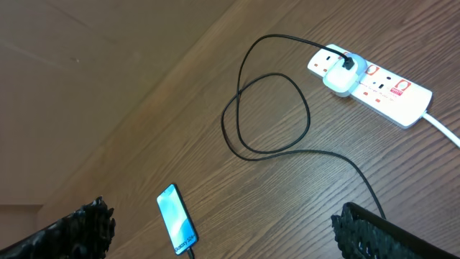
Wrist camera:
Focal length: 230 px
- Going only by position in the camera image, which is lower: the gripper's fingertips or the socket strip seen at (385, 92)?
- the gripper's fingertips
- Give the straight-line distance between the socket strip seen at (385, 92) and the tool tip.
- 39.6 cm
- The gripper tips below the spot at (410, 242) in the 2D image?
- no
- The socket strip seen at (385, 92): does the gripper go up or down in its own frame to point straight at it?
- down
